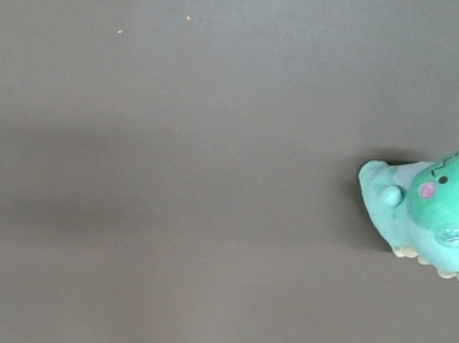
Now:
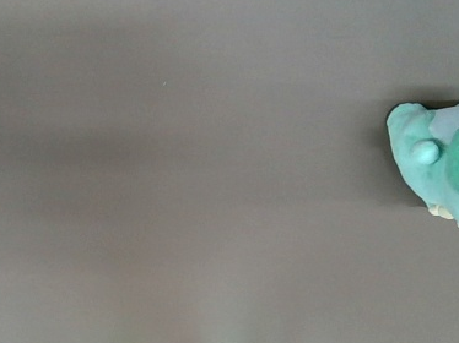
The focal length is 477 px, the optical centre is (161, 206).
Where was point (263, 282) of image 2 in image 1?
[249, 316]
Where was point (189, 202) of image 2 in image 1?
[188, 236]
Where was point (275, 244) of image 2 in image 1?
[262, 279]
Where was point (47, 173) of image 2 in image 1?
[64, 201]
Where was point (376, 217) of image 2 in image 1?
[349, 259]
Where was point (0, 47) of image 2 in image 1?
[40, 89]
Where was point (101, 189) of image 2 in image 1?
[111, 219]
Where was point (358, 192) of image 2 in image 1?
[335, 236]
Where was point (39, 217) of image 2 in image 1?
[52, 242]
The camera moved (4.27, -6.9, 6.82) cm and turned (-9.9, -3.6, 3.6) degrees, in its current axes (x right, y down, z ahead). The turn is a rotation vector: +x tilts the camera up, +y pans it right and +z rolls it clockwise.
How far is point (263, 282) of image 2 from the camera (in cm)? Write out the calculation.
In image 1: (249, 316)
Lens distortion: small
Without the rotation = (249, 316) rotated by (9.9, 3.6, -3.6) degrees = (282, 226)
Disparity in y = 226 - 282 = -56 px
Pixels from centre = 226 - 206 = 20 px
Depth = (focal length × move down - pixels from centre × move ahead) / disparity = (477 × (-6.9) - 20 × 6.82) / (-56) = (-3291.3 - 136.4) / (-56) = -3427.7 / (-56) = 61.2 cm
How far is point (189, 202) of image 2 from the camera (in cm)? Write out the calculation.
In image 1: (188, 236)
Lens distortion: small
Without the rotation = (188, 236) rotated by (9.9, 3.6, -3.6) degrees = (218, 151)
Disparity in y = 151 - 202 = -51 px
Pixels from centre = 151 - 206 = -55 px
Depth = (focal length × move down - pixels from centre × move ahead) / disparity = (477 × (-6.9) - (-55) × 6.82) / (-51) = (-3291.3 - (-375.1)) / (-51) = -2916.2 / (-51) = 57.2 cm
